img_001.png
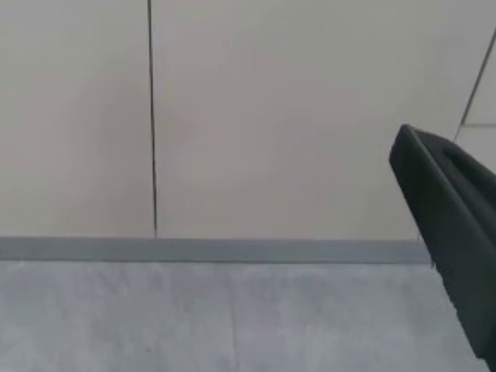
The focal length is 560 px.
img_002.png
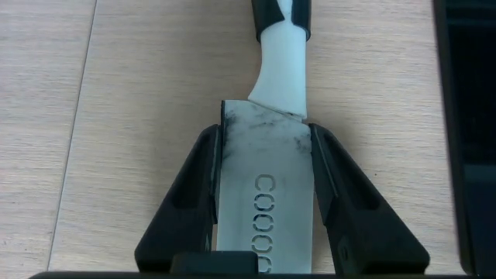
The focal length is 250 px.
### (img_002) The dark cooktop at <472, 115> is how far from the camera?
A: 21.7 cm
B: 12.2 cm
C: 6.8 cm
B: 12.2 cm

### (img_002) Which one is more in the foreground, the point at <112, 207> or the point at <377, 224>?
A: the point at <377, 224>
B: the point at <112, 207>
A: the point at <377, 224>

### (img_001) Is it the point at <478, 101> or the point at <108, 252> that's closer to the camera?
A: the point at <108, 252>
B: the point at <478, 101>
B: the point at <478, 101>

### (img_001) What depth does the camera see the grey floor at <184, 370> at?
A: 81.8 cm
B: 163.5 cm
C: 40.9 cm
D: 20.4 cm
A: 81.8 cm

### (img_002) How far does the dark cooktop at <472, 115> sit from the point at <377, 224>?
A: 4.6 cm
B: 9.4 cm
B: 9.4 cm

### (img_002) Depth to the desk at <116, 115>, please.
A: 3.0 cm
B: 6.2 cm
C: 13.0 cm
C: 13.0 cm

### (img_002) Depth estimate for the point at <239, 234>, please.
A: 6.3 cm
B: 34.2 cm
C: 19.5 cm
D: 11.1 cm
D: 11.1 cm

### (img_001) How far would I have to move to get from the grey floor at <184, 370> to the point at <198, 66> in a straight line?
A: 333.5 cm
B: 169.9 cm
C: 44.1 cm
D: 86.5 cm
C: 44.1 cm

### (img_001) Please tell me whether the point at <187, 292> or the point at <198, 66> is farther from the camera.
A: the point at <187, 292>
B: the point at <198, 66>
A: the point at <187, 292>

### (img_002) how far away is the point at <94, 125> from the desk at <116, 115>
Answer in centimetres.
1.2 cm

